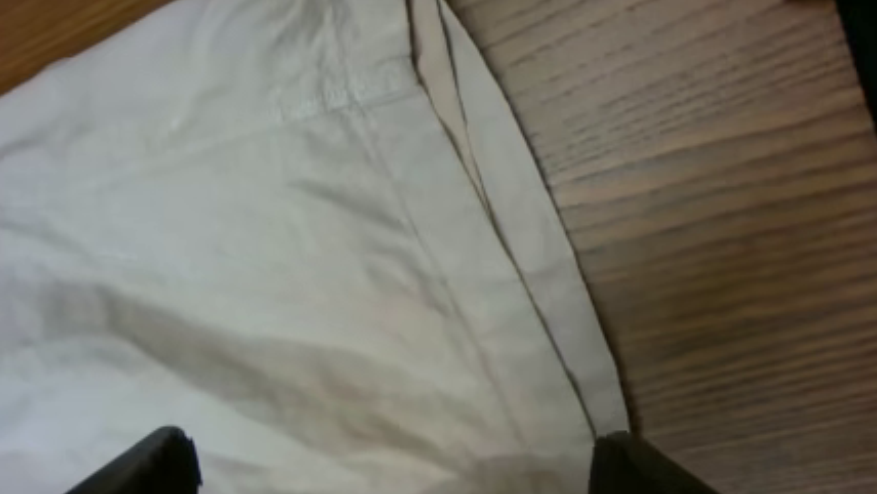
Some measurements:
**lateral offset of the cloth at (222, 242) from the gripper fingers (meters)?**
left: 0.082 meters

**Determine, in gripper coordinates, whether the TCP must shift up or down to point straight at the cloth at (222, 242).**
down

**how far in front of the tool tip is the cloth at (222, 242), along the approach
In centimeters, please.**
21.2 centimeters

